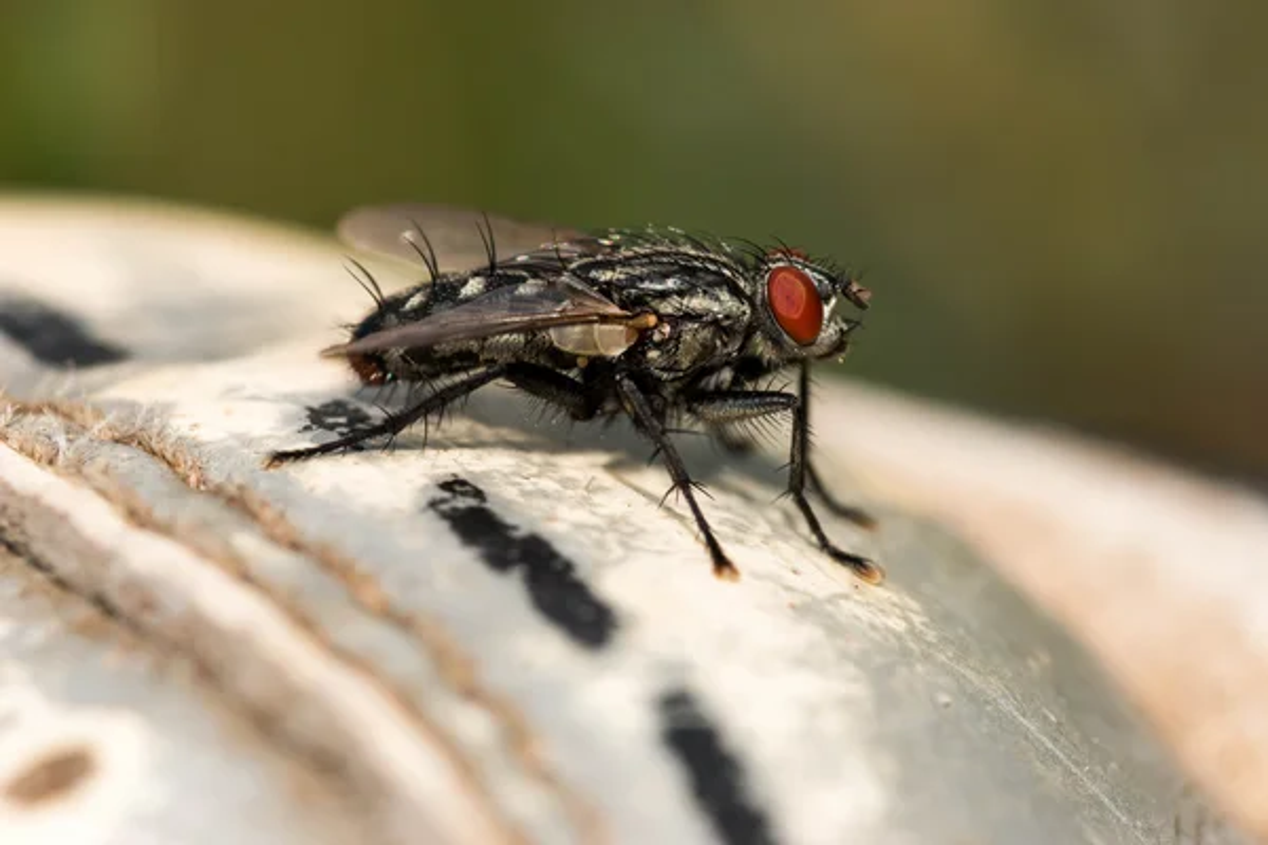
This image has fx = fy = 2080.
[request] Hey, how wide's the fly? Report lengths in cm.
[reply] It measures about 0.4 cm.
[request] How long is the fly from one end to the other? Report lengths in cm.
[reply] My estimate is 1.0 cm.
